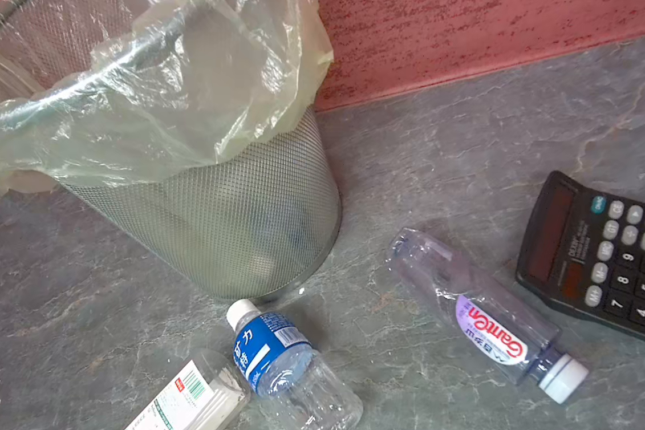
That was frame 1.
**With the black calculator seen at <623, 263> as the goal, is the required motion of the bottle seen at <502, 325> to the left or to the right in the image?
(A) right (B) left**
(A)

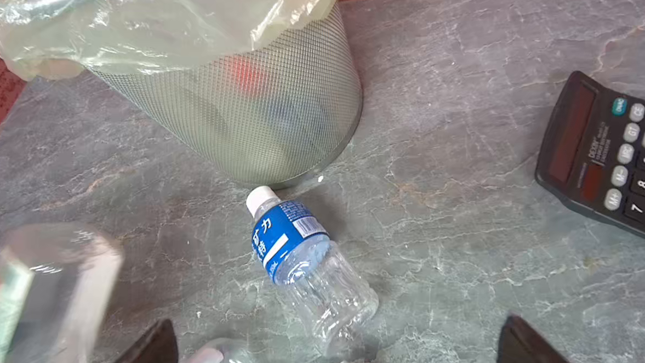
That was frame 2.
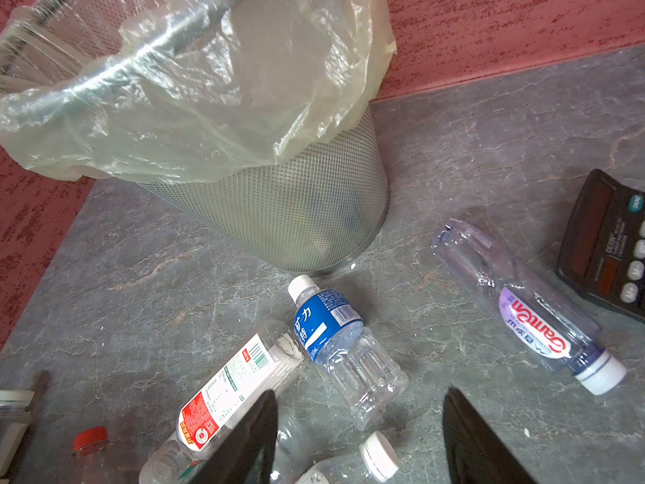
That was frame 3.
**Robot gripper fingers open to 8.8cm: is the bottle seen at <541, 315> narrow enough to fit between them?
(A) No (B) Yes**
(B)

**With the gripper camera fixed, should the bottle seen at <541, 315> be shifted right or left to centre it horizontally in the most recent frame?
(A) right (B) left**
(B)

